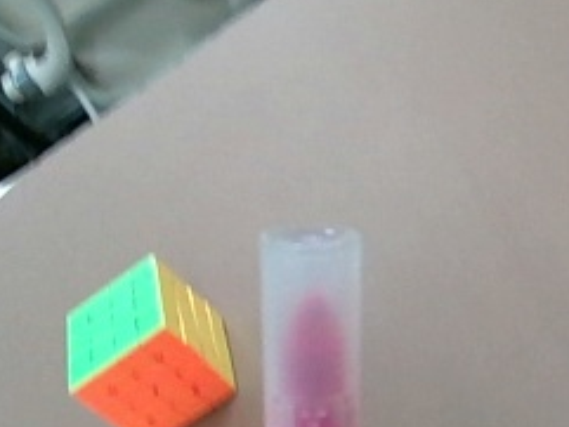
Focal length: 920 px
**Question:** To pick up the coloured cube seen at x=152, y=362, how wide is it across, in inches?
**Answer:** Roughly 3.3 in

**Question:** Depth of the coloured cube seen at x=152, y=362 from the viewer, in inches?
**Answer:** Roughly 17.5 in

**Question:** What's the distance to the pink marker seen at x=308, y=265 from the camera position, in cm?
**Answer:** Roughly 12.8 cm

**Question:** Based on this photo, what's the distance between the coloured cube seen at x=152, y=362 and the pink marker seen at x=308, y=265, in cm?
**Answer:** Roughly 33.6 cm

